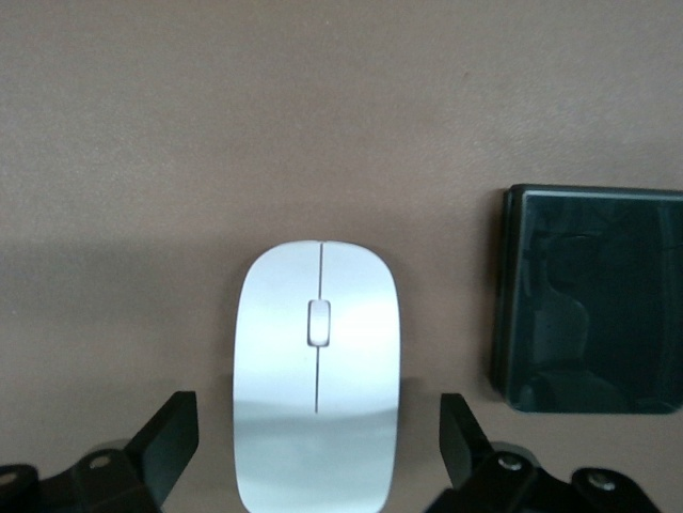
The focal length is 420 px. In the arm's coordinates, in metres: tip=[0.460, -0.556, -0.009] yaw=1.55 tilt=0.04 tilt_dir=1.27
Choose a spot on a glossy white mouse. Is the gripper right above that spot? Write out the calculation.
Glossy white mouse: at (317, 370)
Spot straight below the gripper: (318, 417)
Gap right in the image ≈ 0.001 m
Gap up in the image ≈ 0.030 m
Image right, in the arm's axes = (cos(yaw), sin(yaw)) = (cos(1.55), sin(1.55)) = (0.021, 1.000)
Image up, in the arm's axes = (-sin(yaw), cos(yaw)) = (-1.000, 0.021)
Move = gap right * image right + gap up * image up = 0.001 * (0.021, 1.000) + 0.030 * (-1.000, 0.021) = (-0.030, 0.002) m
Goal = tip + move = (0.460, -0.556) + (-0.030, 0.002) = (0.430, -0.554) m
Distance to move = sqrt((-0.030)^2 + 0.002^2) = 0.030 m
Lined up (within 0.02 m)? 0.030 >= 0.02, so no
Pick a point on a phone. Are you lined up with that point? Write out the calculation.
Phone: at (590, 299)
Spot straight below the gripper: (318, 417)
Gap right in the image ≈ 0.099 m
Gap up in the image ≈ 0.048 m
Image right, in the arm's axes = (cos(yaw), sin(yaw)) = (cos(1.55), sin(1.55)) = (0.021, 1.000)
Image up, in the arm's axes = (-sin(yaw), cos(yaw)) = (-1.000, 0.021)
Move = gap right * image right + gap up * image up = 0.099 * (0.021, 1.000) + 0.048 * (-1.000, 0.021) = (-0.046, 0.100) m
Goal = tip + move = (0.460, -0.556) + (-0.046, 0.100) = (0.414, -0.456) m
Distance to move = sqrt((-0.046)^2 + 0.100^2) = 0.110 m
Lined up (within 0.02 m)? 0.110 >= 0.02, so no
